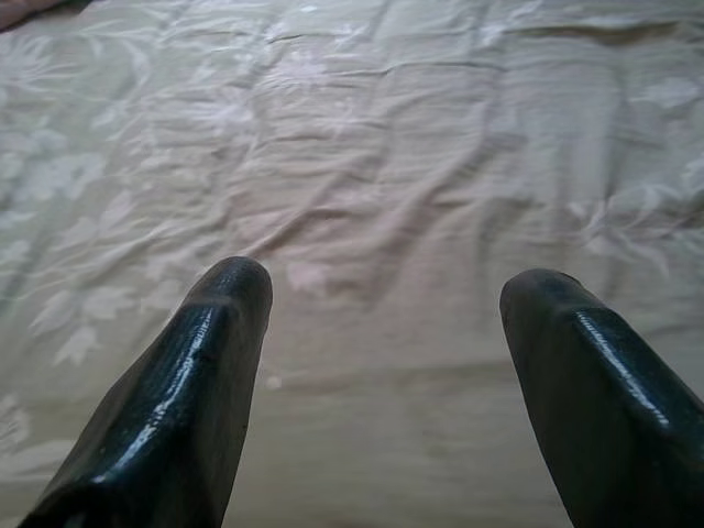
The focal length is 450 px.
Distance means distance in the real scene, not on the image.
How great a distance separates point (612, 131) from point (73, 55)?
63.8 cm

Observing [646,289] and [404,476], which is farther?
[646,289]

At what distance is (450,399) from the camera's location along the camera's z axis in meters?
0.288

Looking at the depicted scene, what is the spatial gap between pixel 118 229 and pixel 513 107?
0.412 m

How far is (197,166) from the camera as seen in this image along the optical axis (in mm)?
427

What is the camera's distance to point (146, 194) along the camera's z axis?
0.406 meters

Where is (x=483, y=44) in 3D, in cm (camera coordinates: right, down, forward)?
(16.3, -27.6, 55.4)

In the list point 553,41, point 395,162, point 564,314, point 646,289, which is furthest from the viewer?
point 553,41

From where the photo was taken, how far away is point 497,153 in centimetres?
42.8

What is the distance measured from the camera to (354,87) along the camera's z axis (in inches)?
19.86

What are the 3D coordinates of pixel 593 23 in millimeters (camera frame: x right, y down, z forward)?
(312, -313, 572)

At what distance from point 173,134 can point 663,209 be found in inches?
18.45

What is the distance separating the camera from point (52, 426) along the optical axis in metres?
0.283

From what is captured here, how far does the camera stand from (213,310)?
7.3 centimetres

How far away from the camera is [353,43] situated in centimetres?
56.2

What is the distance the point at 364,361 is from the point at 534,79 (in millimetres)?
399

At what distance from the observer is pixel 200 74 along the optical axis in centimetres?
52.6

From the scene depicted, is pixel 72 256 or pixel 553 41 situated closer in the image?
pixel 72 256

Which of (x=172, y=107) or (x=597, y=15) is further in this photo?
(x=597, y=15)

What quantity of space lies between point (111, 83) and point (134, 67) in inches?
1.48

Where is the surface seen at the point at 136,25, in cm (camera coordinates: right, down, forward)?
(-29.6, -32.4, 59.9)

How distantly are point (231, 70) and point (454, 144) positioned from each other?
287mm

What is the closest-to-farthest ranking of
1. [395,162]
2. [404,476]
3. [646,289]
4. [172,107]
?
[404,476] < [646,289] < [395,162] < [172,107]
